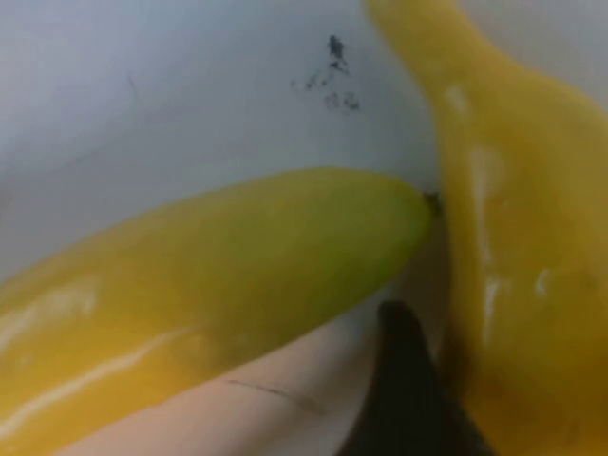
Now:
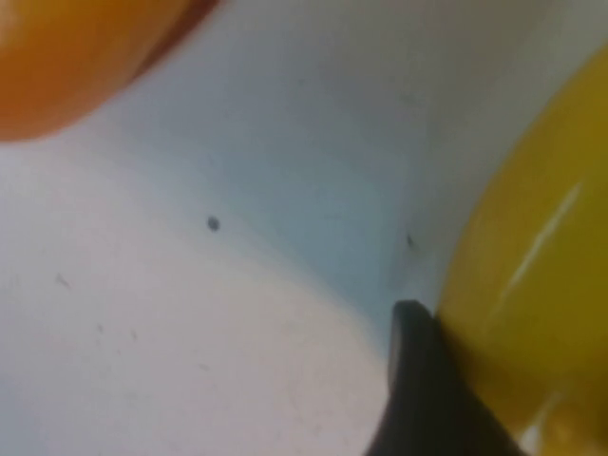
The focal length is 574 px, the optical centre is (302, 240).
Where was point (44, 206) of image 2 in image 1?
out of view
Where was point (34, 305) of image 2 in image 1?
out of view
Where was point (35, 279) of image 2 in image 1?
out of view
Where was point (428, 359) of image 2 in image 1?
on the gripper
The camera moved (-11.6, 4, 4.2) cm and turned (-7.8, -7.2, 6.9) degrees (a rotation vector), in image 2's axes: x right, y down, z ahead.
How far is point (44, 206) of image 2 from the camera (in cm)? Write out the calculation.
In image 1: out of view, so can't triangulate
Estimated depth: about 16.2 cm
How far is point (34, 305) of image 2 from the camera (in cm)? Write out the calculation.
In image 1: out of view, so can't triangulate
Estimated depth: about 17.2 cm
